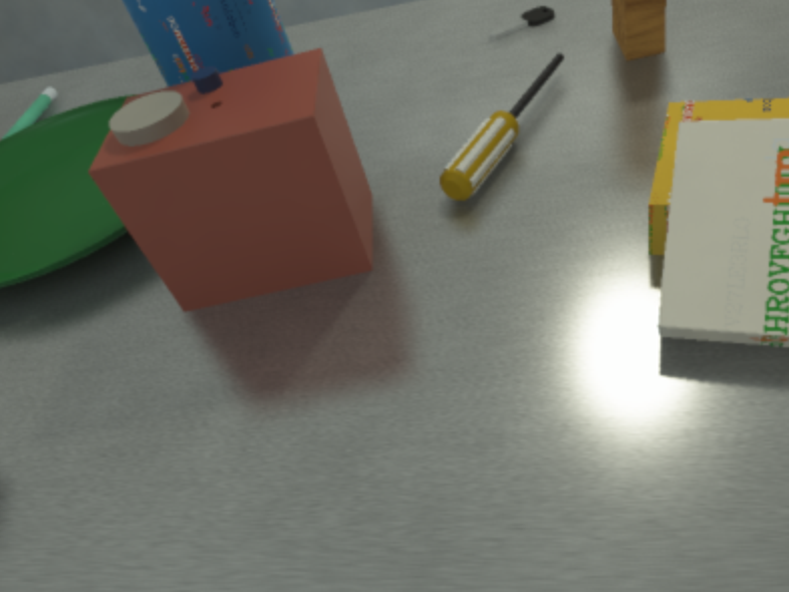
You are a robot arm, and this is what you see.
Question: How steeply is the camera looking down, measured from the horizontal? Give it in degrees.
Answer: 40°

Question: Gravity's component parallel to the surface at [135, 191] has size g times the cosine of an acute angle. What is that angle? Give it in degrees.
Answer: 0°

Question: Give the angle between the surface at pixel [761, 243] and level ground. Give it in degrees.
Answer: 29°

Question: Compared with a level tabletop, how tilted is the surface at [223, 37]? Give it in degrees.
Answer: 90°

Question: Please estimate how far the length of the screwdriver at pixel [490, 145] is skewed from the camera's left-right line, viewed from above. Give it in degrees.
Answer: 57°

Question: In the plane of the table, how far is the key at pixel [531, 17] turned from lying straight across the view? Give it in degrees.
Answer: 22°

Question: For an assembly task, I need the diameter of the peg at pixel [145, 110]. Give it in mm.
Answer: 31 millimetres

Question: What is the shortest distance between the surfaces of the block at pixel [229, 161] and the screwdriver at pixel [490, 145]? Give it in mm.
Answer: 37 millimetres

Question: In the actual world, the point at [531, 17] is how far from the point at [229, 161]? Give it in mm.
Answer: 276 millimetres

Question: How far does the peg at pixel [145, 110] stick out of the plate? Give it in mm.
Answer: 7 millimetres

